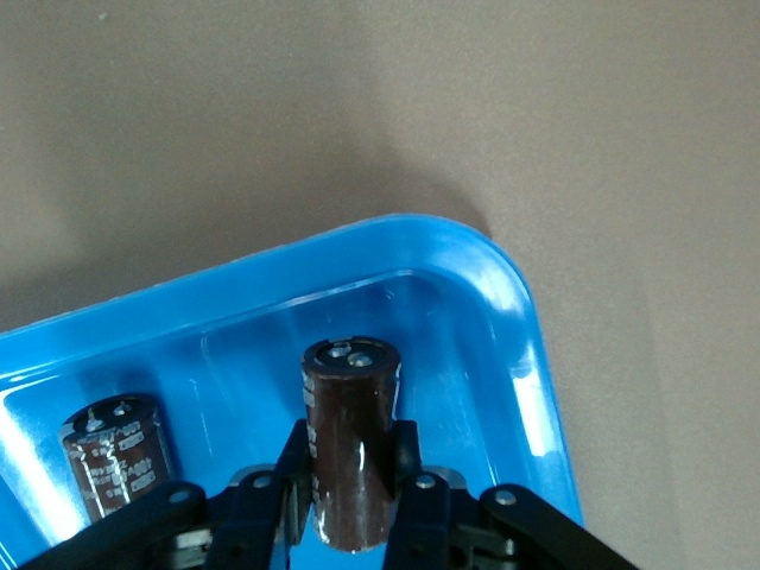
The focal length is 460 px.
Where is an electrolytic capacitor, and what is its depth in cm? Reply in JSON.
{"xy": [350, 447], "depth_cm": 12.6}
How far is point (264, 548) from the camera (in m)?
0.09
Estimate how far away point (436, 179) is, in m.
0.14
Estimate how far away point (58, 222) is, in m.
0.15
